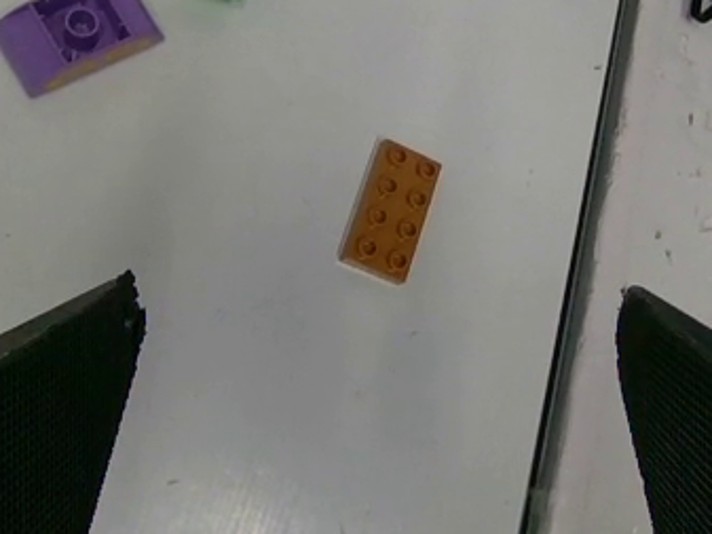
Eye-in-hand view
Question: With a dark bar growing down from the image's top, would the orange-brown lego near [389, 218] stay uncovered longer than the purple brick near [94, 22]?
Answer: yes

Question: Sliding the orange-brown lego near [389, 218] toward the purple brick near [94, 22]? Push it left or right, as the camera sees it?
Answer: left

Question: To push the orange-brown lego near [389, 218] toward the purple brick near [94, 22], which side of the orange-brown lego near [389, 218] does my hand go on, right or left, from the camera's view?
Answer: right

